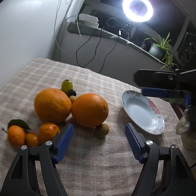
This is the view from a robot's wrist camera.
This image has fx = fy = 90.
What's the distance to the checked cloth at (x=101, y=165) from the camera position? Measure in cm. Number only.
13.1
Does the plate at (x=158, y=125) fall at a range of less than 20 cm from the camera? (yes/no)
no
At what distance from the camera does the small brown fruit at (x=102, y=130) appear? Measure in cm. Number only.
16.7
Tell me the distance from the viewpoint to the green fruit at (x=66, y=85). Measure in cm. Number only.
23.2
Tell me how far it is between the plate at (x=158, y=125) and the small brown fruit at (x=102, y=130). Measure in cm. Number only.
20.7
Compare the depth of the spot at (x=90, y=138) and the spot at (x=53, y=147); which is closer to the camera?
spot at (x=53, y=147)
